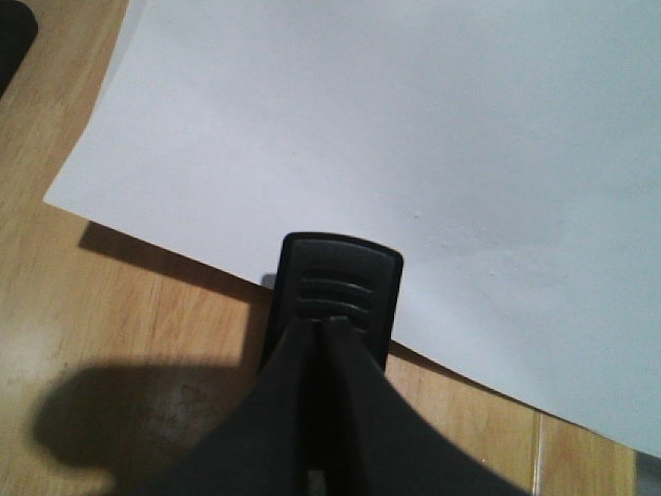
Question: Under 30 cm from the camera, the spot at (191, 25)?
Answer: yes

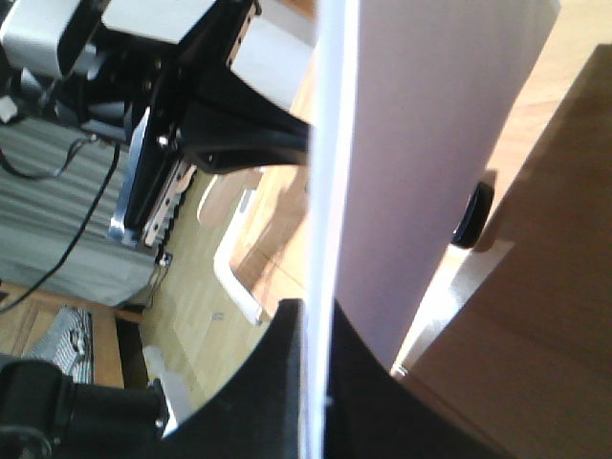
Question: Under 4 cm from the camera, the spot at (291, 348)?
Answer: no

